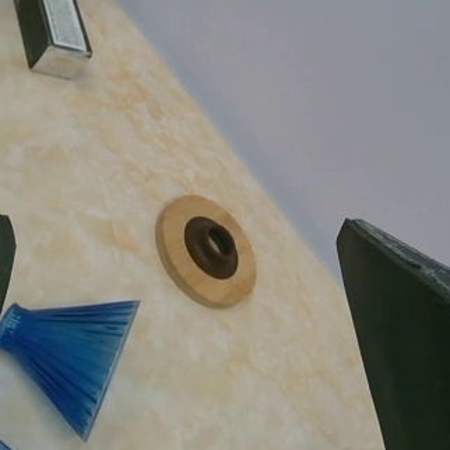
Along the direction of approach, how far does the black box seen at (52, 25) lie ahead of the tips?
36.7 centimetres

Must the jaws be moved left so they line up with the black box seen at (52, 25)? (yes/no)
yes

